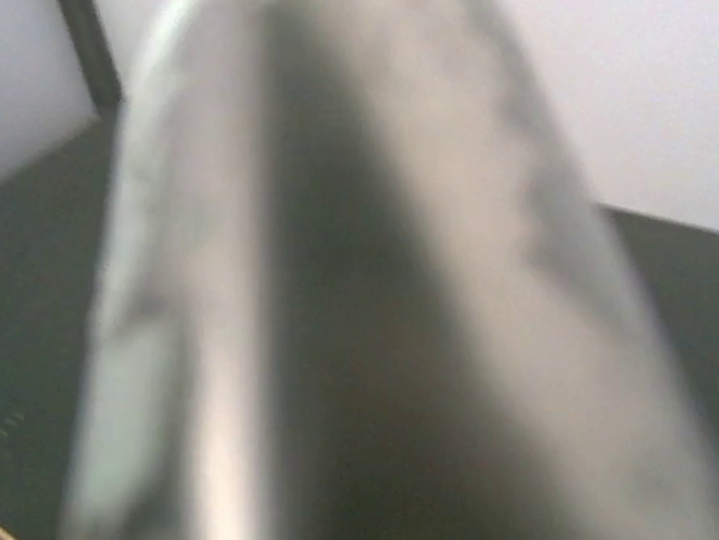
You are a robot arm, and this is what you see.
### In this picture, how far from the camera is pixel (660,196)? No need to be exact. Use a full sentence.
Pixel (660,196) lies at roughly 56 centimeters from the camera.

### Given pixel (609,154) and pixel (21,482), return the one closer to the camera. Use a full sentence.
Measured from the camera, the closer of pixel (609,154) and pixel (21,482) is pixel (21,482).

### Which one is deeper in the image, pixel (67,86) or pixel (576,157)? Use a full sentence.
From the camera's viewpoint, the farther of pixel (576,157) and pixel (67,86) is pixel (67,86).

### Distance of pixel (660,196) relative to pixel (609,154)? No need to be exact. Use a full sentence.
The estimated distance from pixel (660,196) to pixel (609,154) is 5 centimeters.

